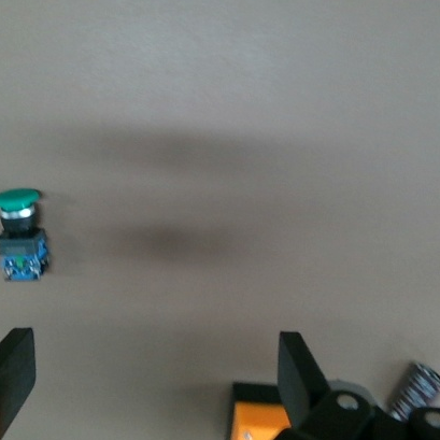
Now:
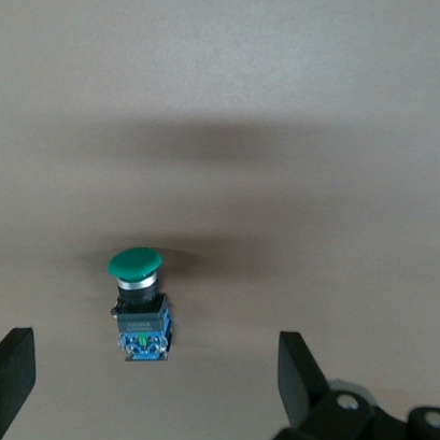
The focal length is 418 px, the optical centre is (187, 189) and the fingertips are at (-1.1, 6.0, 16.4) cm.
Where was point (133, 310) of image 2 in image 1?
[12, 237]
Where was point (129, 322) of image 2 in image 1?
[8, 246]
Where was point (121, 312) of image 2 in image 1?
[2, 238]
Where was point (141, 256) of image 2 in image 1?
[22, 192]
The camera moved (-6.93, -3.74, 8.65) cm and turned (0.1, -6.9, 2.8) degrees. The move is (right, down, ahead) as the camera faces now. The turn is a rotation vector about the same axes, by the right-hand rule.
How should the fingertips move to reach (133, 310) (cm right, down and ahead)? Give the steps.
Match in image 1: (12, 237)
Lens distortion: small
Corrected for the turn = (12, 237) rotated by (-0.1, 6.9, -2.8) degrees = (71, 243)
Shift in y = 243 - 310 = -67 px
Pixels from centre = 243 - 189 = 54 px
Depth = (focal length * move down - pixels from centre * move ahead) / shift = (418 * (-3.74) - 54 * 8.65) / (-67) = (-1563.32 - 467.1) / (-67) = -2030.42 / (-67) = 30.3 cm
Right of the camera = (x - centre x) * depth / focal length = (133 - 187) * 30.3 / 418 = -3.9 cm
Down from the camera = (y - centre y) * depth / focal length = (310 - 189) * 30.3 / 418 = 8.8 cm
Offset = (right, down, depth) - fingertips = (-3.9, 8.8, 30.3) - (-1.1, 6.0, 16.4) = (-2.8, 2.8, 13.9) cm
Between the fingers? no
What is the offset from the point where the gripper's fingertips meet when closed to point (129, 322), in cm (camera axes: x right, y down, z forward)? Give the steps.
Match in image 1: (8, 246)
Lens distortion: small
Corrected for the turn = (8, 246) rotated by (-0.1, 6.9, -2.8) degrees = (68, 251)
Shift in y = 251 - 322 = -71 px
Pixels from centre = 251 - 189 = 62 px
Depth = (focal length * move down - pixels from centre * move ahead) / shift = (418 * (-3.74) - 62 * 8.65) / (-71) = (-1563.32 - 536.3) / (-71) = -2099.62 / (-71) = 29.6 cm
Right of the camera = (x - centre x) * depth / focal length = (129 - 187) * 29.6 / 418 = -4.1 cm
Down from the camera = (y - centre y) * depth / focal length = (322 - 189) * 29.6 / 418 = 9.4 cm
Offset = (right, down, depth) - fingertips = (-4.1, 9.4, 29.6) - (-1.1, 6.0, 16.4) = (-3.0, 3.4, 13.2) cm
Between the fingers? no
